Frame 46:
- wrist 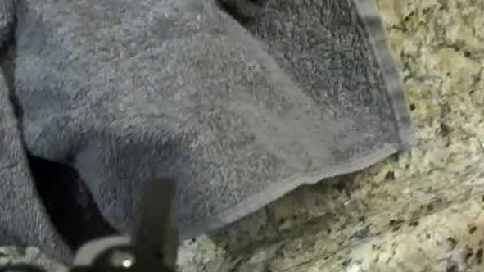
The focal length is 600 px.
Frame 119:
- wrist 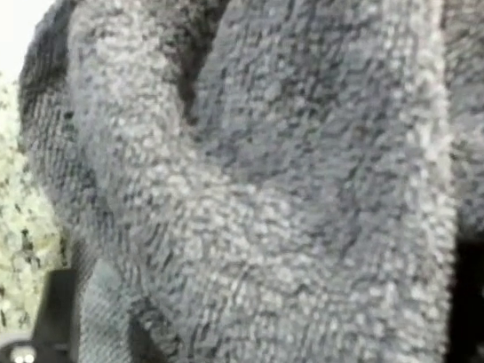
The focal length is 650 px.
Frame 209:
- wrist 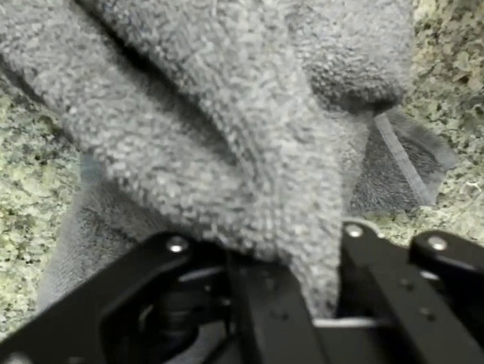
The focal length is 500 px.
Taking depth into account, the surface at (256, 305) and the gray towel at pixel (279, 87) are 5.4 cm apart.
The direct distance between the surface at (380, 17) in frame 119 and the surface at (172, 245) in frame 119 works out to 5.9 cm.
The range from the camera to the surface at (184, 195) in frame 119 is 13.7 cm.
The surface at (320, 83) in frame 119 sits 14.0 cm from the camera.
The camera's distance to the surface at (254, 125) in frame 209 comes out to 11.9 cm.
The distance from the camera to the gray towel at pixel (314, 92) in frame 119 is 14.1 cm.
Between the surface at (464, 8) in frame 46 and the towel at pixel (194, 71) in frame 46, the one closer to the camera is the towel at pixel (194, 71) in frame 46.
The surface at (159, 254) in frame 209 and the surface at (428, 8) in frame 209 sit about 29.1 cm from each other.
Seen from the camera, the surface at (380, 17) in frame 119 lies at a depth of 13.3 cm.
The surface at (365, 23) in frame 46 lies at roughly 45.2 cm from the camera.
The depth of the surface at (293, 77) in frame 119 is 14.5 cm.
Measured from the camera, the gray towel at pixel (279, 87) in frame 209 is 12.2 cm away.
